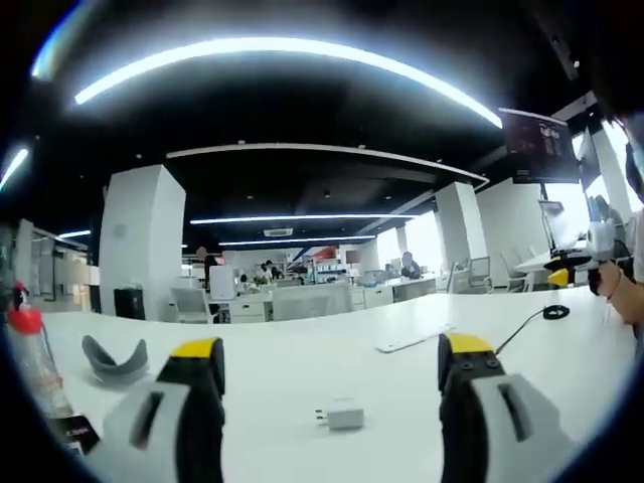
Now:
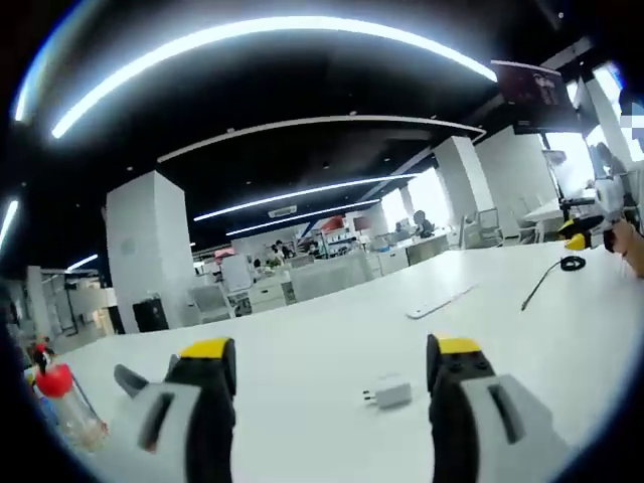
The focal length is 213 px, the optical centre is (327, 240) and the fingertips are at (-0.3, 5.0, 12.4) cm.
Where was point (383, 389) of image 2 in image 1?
[336, 411]
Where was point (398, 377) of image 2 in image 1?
[353, 402]
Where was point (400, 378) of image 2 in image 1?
[355, 403]
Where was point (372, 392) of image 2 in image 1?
[325, 412]
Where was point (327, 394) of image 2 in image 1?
[282, 408]
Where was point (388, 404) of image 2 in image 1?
[339, 426]
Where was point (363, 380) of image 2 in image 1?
[319, 402]
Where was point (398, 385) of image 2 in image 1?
[351, 409]
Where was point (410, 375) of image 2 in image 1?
[364, 402]
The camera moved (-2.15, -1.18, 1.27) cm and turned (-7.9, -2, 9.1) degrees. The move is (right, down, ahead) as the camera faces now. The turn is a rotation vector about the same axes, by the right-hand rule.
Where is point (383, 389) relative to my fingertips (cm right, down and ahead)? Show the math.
In image 1: (336, 411)
Lens distortion: too large to triangulate
Estimated depth ≈ 21.6 cm
Right of the camera ≈ 7.2 cm
Down from the camera ≈ 19.1 cm
Offset = (right, down, depth) - fingertips = (7.2, 19.1, 21.6) - (-0.3, 5.0, 12.4) = (7.5, 14.1, 9.2) cm
Between the fingers? no
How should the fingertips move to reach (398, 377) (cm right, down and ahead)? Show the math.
In image 1: (353, 402)
Lens distortion: too large to triangulate
Estimated depth ≈ 23.1 cm
Right of the camera ≈ 9.6 cm
Down from the camera ≈ 18.4 cm
Offset = (right, down, depth) - fingertips = (9.6, 18.4, 23.1) - (-0.3, 5.0, 12.4) = (9.9, 13.4, 10.7) cm
Between the fingers? no
